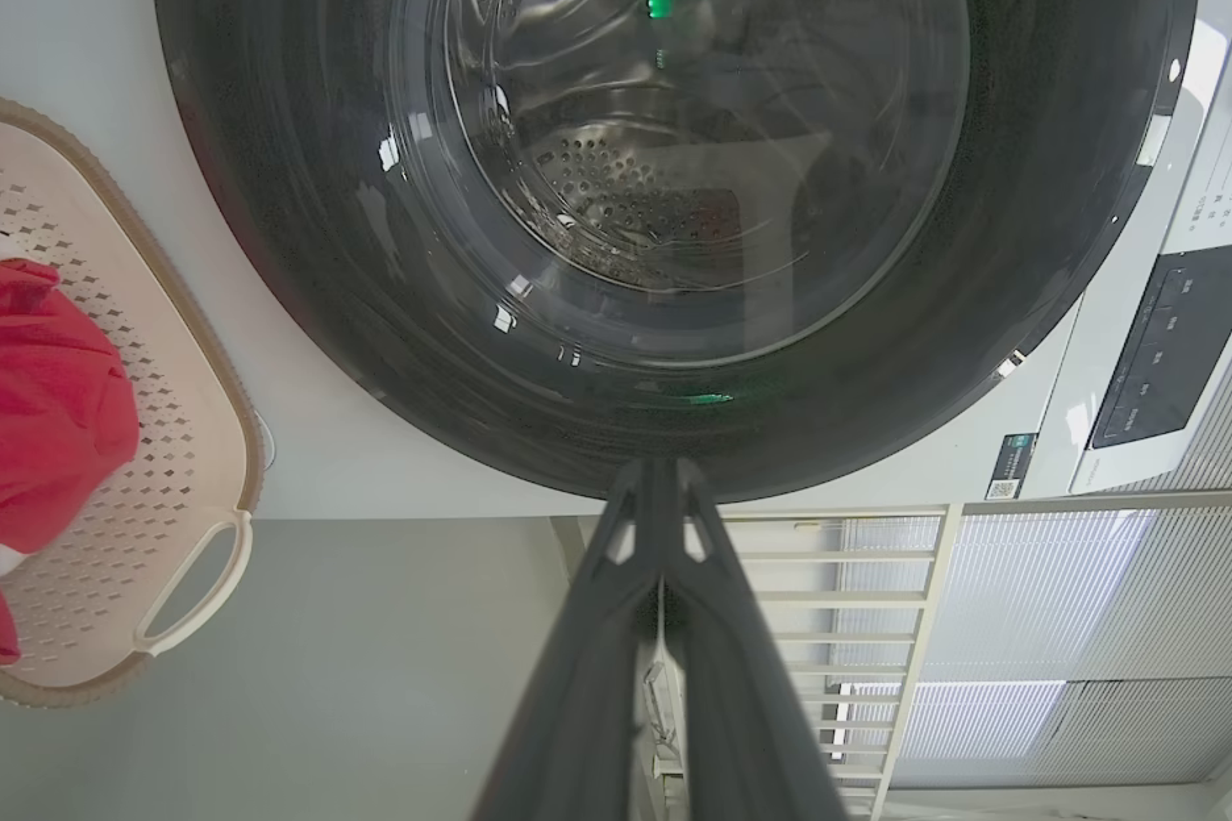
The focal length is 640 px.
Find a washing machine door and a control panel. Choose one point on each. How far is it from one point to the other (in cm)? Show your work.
Washing machine door: pixel (686, 174), depth ≈ 39.1 cm
Control panel: pixel (1172, 348), depth ≈ 42.1 cm
Offset across the image ≈ 34.1 cm
Depth offset = 42.1 − 39.1 = 3.0 cm
Total distance = √(offset across the image² + depth offset²) = √(34.1² + 3.0²) = 34.2 cm
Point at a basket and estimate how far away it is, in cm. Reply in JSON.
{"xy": [170, 424], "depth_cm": 45.8}
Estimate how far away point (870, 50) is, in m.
0.339
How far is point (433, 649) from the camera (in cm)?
105.2
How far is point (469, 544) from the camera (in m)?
1.213
